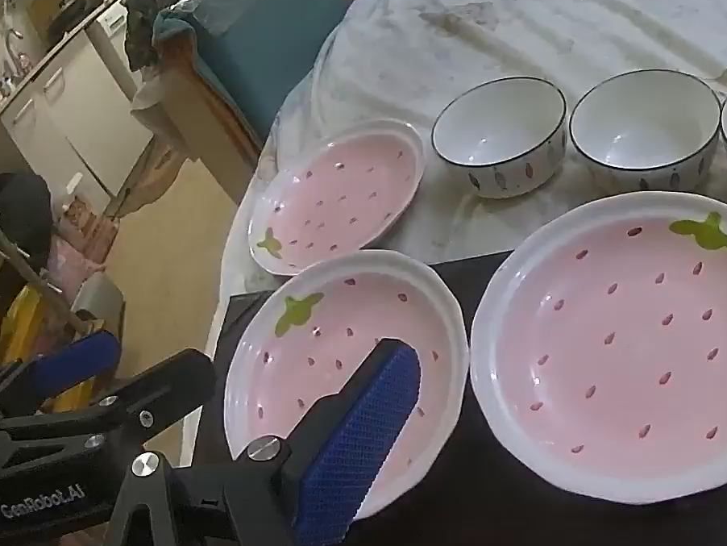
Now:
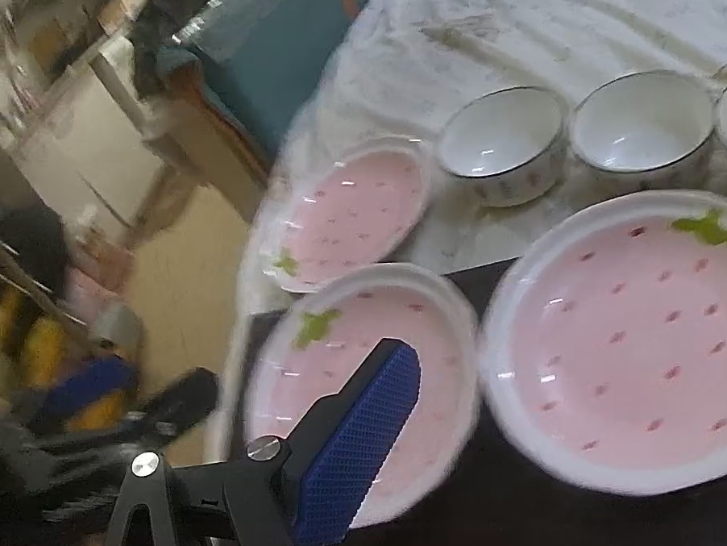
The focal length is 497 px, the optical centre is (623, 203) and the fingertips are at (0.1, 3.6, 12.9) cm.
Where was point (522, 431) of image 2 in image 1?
[509, 432]
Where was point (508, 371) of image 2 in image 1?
[496, 369]
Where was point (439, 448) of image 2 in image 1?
[422, 445]
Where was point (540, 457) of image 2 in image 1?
[526, 460]
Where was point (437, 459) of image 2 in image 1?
[419, 457]
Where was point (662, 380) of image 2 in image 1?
[654, 385]
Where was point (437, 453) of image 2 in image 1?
[419, 451]
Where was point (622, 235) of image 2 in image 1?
[619, 234]
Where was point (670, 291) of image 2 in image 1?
[666, 294]
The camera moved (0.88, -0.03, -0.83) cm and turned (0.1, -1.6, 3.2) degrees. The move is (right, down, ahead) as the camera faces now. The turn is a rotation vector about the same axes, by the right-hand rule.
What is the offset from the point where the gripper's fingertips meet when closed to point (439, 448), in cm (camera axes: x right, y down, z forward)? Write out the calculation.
Match in image 1: (422, 445)
Lens distortion: large, but it mostly cancels out here
Corrected for the turn = (422, 445) rotated by (-0.1, 1.6, -3.2) degrees = (451, 454)
Disparity in x = 451 - 439 = 12 px
Pixels from centre = 451 - 623 = -172 px
Depth = (focal length * move right - pixels from centre * move ahead) / disparity = (497 * 0.88 - (-172) * (-0.83)) / 12 = (437.36 - 142.76) / 12 = 294.6 / 12 = 24.6 cm
Right of the camera ~ -10.5 cm
Down from the camera ~ 14.1 cm
Offset = (right, down, depth) - fingertips = (-10.5, 14.1, 24.6) - (0.1, 3.6, 12.9) = (-10.6, 10.5, 11.7) cm
Between the fingers? no
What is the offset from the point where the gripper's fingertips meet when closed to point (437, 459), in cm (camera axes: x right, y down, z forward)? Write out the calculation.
Match in image 1: (419, 457)
Lens distortion: large, but it mostly cancels out here
Corrected for the turn = (419, 457) rotated by (-0.1, 1.6, -3.2) degrees = (449, 466)
Disparity in x = 449 - 437 = 12 px
Pixels from centre = 449 - 623 = -174 px
Depth = (focal length * move right - pixels from centre * move ahead) / disparity = (497 * 0.88 - (-174) * (-0.83)) / 12 = (437.36 - 144.42) / 12 = 292.94 / 12 = 24.4 cm
Right of the camera ~ -10.6 cm
Down from the camera ~ 14.7 cm
Offset = (right, down, depth) - fingertips = (-10.6, 14.7, 24.4) - (0.1, 3.6, 12.9) = (-10.7, 11.1, 11.5) cm
Between the fingers? no
